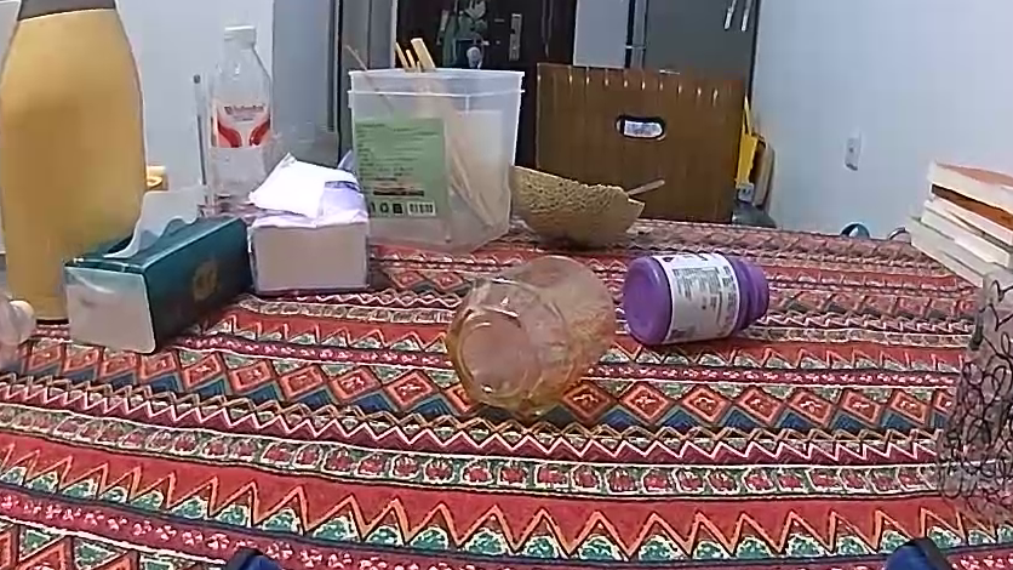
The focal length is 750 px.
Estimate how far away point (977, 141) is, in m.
1.395
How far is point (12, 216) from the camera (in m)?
0.467
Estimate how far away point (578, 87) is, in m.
1.343
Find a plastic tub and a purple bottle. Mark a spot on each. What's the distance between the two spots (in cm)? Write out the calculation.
Plastic tub: at (436, 137), depth ≈ 67.6 cm
Purple bottle: at (671, 296), depth ≈ 50.1 cm
Offset in the image plane ≈ 25.4 cm
Depth offset = 67.6 - 50.1 = 17.5 cm
Distance = √(offset in the image plane² + depth offset²) = √(25.4² + 17.5²) = 30.8 cm
